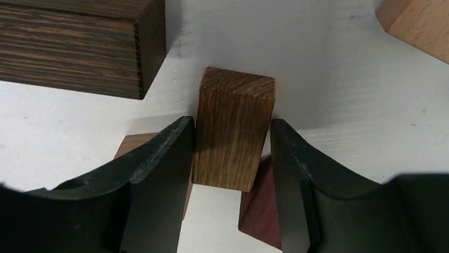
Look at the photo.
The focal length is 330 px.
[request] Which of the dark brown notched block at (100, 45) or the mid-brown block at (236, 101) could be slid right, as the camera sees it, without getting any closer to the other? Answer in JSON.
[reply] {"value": "the mid-brown block"}
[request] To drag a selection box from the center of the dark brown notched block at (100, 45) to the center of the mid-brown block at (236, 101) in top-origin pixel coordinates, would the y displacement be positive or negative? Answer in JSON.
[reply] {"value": "positive"}
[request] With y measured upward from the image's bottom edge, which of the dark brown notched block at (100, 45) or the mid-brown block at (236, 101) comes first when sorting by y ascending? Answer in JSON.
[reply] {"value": "the mid-brown block"}
